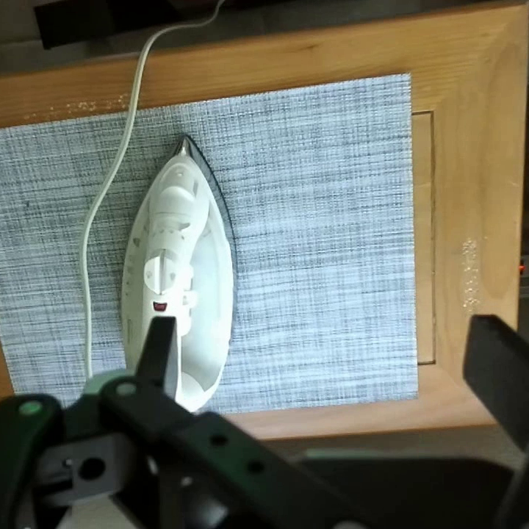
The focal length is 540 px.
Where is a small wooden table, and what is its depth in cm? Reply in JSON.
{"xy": [483, 184], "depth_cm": 50.9}
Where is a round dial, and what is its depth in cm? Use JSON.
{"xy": [159, 271], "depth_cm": 42.1}
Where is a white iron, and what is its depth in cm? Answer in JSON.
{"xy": [172, 243], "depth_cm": 43.1}
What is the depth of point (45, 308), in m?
0.581
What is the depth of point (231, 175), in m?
0.522
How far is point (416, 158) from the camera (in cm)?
50.7
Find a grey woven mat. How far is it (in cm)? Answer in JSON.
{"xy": [322, 220], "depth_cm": 52.9}
